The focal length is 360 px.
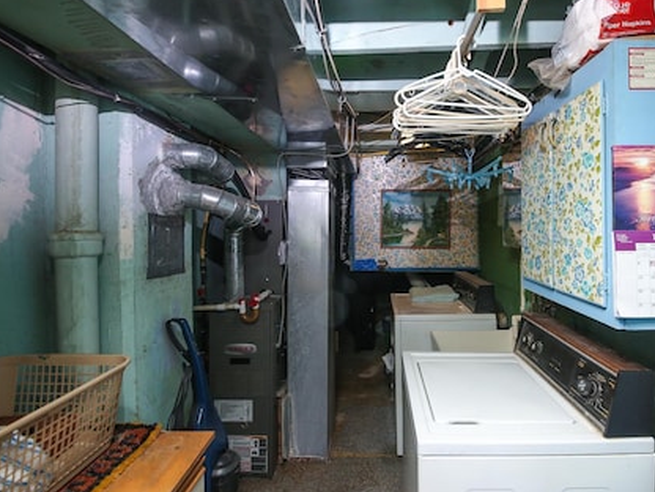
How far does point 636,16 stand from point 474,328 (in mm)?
1997

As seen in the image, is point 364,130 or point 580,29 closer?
point 580,29

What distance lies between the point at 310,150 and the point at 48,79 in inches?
55.6

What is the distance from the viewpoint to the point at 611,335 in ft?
4.22

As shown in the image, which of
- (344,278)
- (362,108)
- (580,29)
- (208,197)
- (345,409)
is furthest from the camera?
(344,278)

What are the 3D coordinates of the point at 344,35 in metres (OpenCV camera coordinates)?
(0.08, -0.85, 1.44)

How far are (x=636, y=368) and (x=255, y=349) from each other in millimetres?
1998

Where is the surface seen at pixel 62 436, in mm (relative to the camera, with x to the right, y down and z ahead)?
(-646, 471, 1012)

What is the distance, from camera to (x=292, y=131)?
212 centimetres

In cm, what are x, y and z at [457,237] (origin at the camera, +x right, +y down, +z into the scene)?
(129, -9, 339)

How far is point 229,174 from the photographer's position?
2150 millimetres

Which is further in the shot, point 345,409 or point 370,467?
point 345,409

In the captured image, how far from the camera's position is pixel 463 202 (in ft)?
11.1

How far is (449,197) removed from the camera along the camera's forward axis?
3393 millimetres

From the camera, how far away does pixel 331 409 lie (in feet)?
9.13

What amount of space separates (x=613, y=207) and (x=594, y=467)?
0.72m

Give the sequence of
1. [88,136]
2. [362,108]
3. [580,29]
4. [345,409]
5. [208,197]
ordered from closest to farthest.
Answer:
[580,29], [88,136], [208,197], [362,108], [345,409]

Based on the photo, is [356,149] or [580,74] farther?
[356,149]

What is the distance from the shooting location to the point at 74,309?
141 cm

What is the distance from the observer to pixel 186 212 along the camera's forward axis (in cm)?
203

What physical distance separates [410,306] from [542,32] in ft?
6.66

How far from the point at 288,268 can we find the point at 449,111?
166 cm

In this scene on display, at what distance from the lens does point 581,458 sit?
93cm
